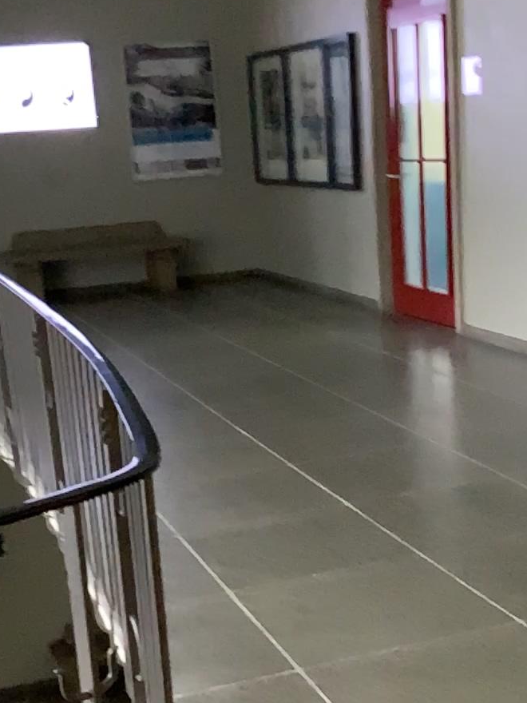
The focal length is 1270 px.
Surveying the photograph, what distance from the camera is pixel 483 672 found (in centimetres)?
332

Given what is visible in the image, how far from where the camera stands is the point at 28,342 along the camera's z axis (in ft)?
15.8

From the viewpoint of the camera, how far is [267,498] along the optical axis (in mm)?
4962

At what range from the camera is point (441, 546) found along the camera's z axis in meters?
4.30

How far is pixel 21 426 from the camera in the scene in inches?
177

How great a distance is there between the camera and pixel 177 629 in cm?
376
